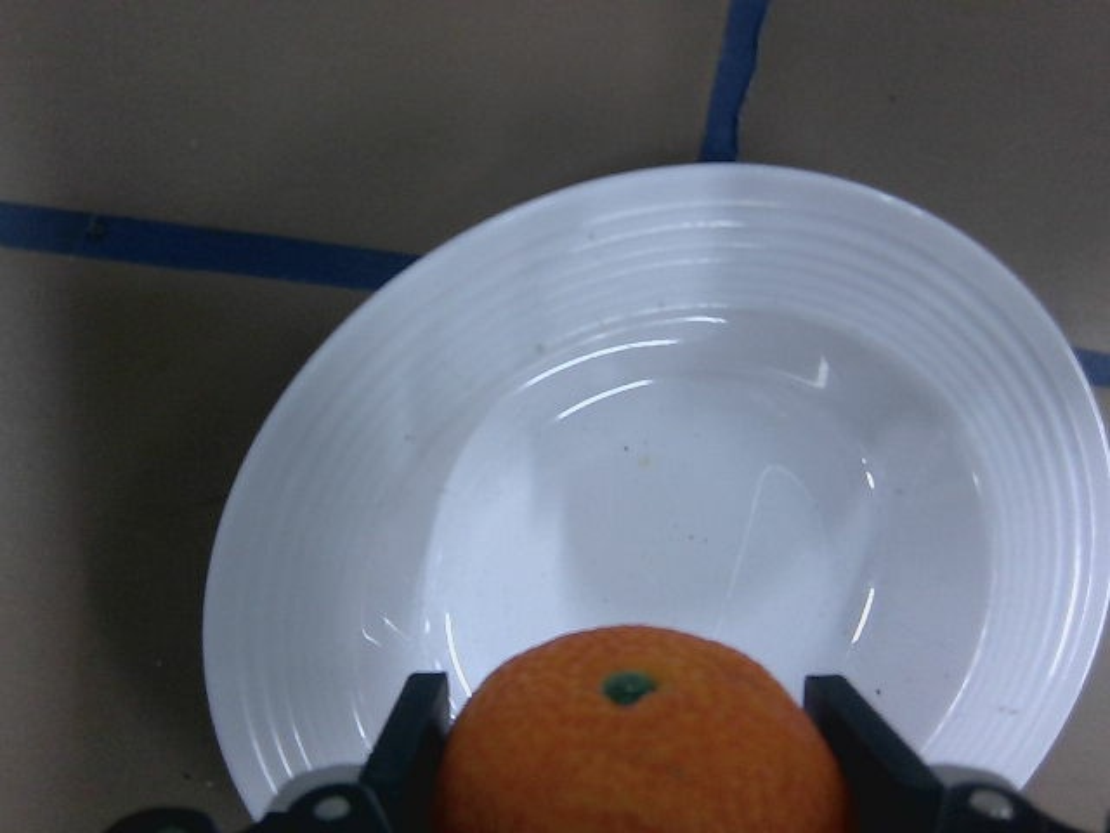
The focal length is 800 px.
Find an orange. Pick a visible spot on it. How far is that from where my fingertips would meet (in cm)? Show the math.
Where the fingertips would meet: pixel (622, 708), depth ≈ 16.0 cm
Orange: pixel (630, 728), depth ≈ 14.1 cm
Ahead = object depth − fingertip depth = 14.1 − 16.0 = -1.9 cm
Right of the fingertips ≈ 0.0 cm
Down from the fingertips ≈ -0.3 cm
Total distance = √(ahead² + right² + down²) = √((-1.9)² + 0.0² + (-0.3)²) = 1.9 cm
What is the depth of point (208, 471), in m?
0.198
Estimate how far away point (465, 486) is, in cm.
18.9
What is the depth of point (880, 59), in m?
0.191
